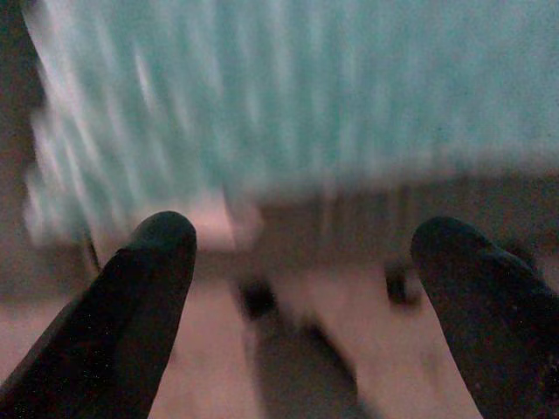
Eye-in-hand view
### what is distance between pixel (32,370) and pixel (459,330)
I need it in centimetres. Reply in plain English.
Just about 8cm.

### Tell me the depth offset from pixel (459,330) to pixel (419,245). I need it in centimetres. Reply in plain English.
Depth difference is 2cm.

### Need depth of pixel (151,387) from the camera. I need it in centimetres. Reply in plain English.
7cm, roughly.

### Pixel (32,370) — depth, in centimetres? Reply in plain English.
5cm, roughly.

### Would you say pixel (429,22) is behind pixel (85,300), depth-wise, from the camera's view? Yes or no?
yes

### distance camera pixel (468,307)
I need it in centimetres. Reply in plain English.
About 8cm from the camera.

### Determine the distance from pixel (419,245) to pixel (429,22). I need it in centimetres. Reply in plain English.
That's roughly 9cm.

### If you stretched a string from pixel (151,387) straight to pixel (468,307), how long would it be, in centimetres? Reply in plain English.
7cm

